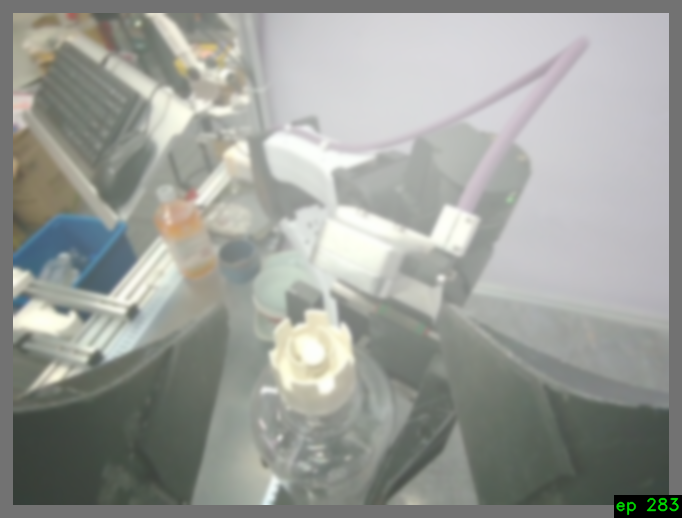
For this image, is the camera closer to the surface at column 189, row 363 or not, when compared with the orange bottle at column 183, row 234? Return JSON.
{"answer": true}
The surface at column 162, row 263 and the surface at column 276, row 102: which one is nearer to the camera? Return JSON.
{"answer": "surface at column 276, row 102"}
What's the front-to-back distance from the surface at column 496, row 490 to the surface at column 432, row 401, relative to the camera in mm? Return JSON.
{"answer_mm": 99}
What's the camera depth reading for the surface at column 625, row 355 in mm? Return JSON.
{"answer_mm": 687}
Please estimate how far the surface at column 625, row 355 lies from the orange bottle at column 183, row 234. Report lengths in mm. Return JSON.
{"answer_mm": 821}
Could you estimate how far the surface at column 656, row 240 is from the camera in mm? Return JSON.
{"answer_mm": 676}
